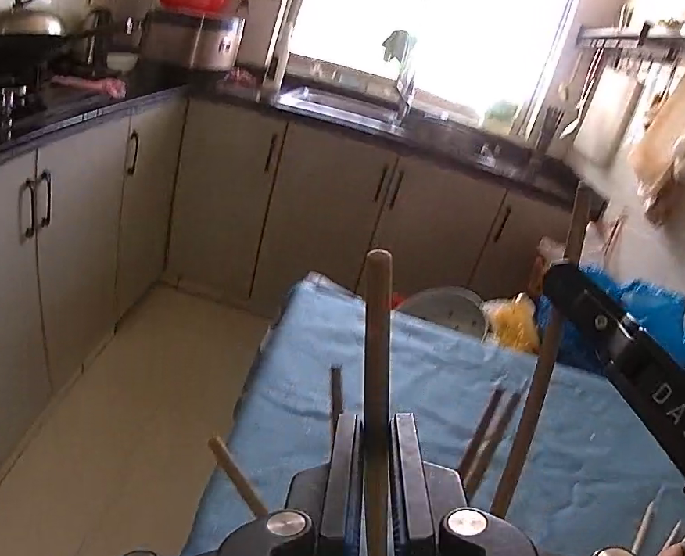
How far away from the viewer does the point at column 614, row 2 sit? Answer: 1.53 m
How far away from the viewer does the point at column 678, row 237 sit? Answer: 0.98 m
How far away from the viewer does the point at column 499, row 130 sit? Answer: 1.92 m
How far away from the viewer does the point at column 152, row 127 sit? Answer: 1.28 m
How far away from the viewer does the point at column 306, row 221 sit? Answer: 1.60 m
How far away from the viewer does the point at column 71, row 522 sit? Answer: 0.87 m
